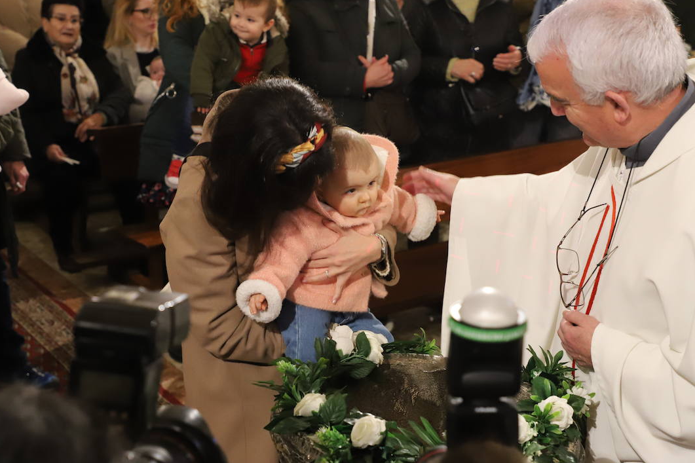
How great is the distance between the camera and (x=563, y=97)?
2201 millimetres

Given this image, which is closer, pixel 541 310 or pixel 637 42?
pixel 637 42

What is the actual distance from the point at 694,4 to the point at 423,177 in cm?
343

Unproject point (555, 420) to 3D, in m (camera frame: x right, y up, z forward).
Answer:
(0.43, -0.39, 1.82)

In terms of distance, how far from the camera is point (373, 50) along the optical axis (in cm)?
461

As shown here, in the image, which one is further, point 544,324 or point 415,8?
point 415,8

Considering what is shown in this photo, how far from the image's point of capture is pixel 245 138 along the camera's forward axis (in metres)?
2.14

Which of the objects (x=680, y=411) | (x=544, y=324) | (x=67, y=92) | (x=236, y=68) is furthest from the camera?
(x=67, y=92)

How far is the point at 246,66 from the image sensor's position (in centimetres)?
430

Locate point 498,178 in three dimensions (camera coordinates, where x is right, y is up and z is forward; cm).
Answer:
(47, 17, 276)

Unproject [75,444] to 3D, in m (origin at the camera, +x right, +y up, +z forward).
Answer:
(-0.28, -0.22, 0.89)

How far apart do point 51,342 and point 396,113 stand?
2188 mm

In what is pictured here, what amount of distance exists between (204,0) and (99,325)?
358 centimetres

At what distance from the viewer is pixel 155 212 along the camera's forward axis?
501cm

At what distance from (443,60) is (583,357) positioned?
3.04 meters

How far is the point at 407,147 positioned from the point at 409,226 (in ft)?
7.66

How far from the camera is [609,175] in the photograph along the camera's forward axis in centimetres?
244

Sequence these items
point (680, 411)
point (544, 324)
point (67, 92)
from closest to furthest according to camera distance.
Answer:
point (680, 411)
point (544, 324)
point (67, 92)

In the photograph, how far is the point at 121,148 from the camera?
512 centimetres

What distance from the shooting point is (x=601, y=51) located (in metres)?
2.09

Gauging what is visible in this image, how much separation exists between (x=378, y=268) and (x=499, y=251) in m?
0.39

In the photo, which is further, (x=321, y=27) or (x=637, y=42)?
(x=321, y=27)

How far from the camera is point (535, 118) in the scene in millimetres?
5335
